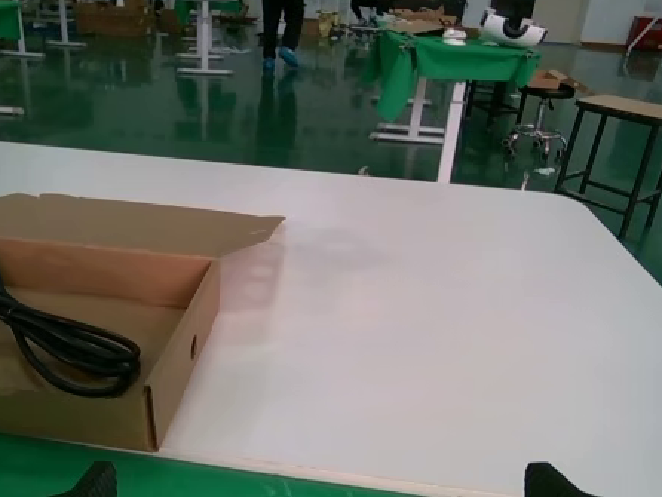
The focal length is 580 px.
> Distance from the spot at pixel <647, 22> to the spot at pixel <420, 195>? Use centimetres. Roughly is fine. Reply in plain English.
In the real scene, the spot at pixel <420, 195> and the spot at pixel <647, 22> are separated by 767 centimetres, point to point.
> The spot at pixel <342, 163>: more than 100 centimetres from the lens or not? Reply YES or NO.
YES
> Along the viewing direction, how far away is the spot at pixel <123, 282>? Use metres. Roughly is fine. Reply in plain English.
Seen from the camera, the spot at pixel <123, 282> lies at a depth of 0.52 metres.
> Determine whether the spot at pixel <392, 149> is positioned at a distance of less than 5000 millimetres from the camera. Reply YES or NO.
YES
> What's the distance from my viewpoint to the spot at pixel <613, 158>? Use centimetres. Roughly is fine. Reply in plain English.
The depth of the spot at pixel <613, 158> is 400 centimetres.
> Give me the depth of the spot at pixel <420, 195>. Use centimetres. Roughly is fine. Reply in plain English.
From the lens, the spot at pixel <420, 195> is about 83 centimetres away.
